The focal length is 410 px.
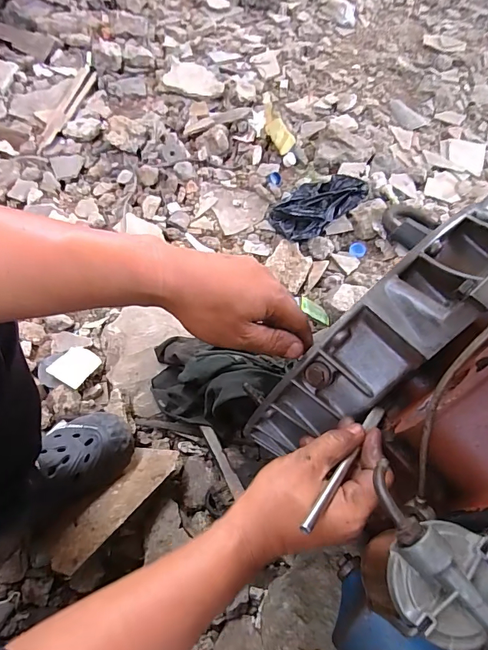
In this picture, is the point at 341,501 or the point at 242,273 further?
the point at 242,273

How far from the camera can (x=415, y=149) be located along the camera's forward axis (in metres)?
1.08

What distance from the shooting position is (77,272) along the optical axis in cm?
26.3

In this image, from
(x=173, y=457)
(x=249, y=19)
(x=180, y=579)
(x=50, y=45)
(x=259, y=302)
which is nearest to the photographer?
(x=180, y=579)

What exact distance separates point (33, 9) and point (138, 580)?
149.7 cm

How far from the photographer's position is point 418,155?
1.07 m

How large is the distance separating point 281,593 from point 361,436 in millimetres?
249

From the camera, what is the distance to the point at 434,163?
3.476 feet

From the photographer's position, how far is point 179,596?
9.29 inches

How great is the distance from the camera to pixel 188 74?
3.892ft

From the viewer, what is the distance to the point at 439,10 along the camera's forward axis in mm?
1472

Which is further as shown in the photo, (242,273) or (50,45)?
(50,45)

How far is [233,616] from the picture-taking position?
1.776 feet

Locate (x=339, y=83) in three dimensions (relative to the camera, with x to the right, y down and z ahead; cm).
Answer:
(26.0, -64.7, 122.6)

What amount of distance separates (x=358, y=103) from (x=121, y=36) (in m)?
0.69

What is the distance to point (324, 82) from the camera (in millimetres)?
1231

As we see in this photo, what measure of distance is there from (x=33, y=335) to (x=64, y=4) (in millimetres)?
1074

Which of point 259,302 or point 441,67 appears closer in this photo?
point 259,302

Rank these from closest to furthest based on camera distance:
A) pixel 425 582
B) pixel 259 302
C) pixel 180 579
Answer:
pixel 425 582
pixel 180 579
pixel 259 302

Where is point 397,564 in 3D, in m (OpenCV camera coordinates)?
(0.074, 0.118, 0.186)

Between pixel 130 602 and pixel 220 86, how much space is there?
3.971 ft

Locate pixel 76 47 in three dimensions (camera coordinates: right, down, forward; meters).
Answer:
(-0.455, -0.730, 1.205)

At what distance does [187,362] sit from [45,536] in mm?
340
